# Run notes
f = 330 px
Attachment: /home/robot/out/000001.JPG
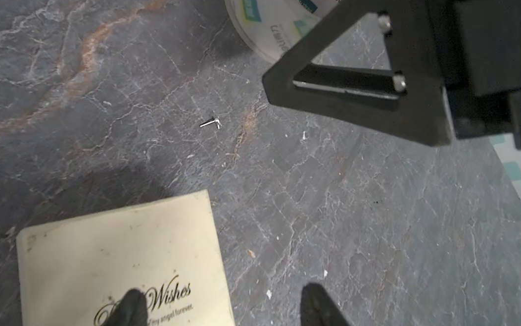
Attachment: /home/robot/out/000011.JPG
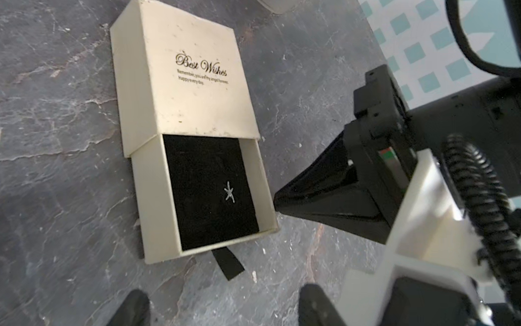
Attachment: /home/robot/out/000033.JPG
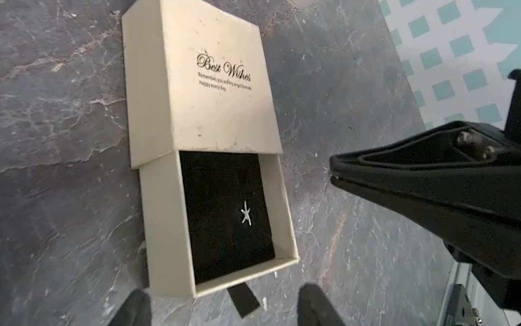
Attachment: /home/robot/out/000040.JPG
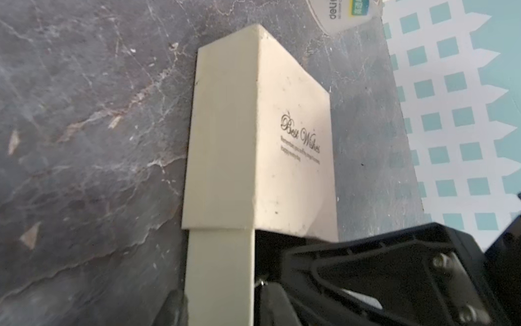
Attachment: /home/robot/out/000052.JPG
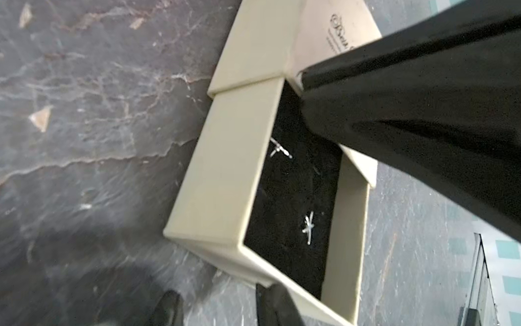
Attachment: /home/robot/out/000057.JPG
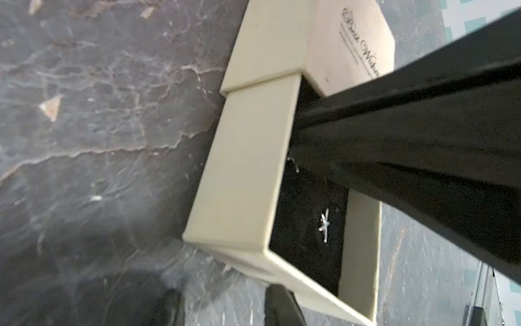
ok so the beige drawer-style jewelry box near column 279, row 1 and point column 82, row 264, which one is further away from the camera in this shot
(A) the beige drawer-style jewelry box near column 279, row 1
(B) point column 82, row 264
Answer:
A
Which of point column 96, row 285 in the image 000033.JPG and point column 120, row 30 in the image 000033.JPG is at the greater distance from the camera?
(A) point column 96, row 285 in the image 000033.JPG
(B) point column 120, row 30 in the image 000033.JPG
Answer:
B
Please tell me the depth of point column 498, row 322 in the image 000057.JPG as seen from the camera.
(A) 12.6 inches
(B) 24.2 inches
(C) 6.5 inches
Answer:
B
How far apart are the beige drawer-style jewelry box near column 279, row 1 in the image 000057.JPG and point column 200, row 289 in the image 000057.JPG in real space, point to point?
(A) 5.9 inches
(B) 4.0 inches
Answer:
B
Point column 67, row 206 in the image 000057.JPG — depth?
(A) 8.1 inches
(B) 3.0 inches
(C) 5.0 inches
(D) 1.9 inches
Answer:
B
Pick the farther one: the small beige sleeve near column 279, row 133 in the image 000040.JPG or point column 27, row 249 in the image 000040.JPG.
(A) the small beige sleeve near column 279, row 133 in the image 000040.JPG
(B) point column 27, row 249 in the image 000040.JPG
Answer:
A
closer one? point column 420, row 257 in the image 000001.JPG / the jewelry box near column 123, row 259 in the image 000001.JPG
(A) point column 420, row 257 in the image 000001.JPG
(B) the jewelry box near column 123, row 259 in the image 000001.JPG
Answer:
B
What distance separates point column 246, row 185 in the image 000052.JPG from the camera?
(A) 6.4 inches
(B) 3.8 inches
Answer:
B
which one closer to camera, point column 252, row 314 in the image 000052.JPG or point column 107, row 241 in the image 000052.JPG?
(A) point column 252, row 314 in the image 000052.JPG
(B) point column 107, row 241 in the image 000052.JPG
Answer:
B
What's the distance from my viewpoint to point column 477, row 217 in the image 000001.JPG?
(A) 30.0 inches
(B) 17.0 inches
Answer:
B
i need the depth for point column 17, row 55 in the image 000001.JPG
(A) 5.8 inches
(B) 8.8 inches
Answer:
A
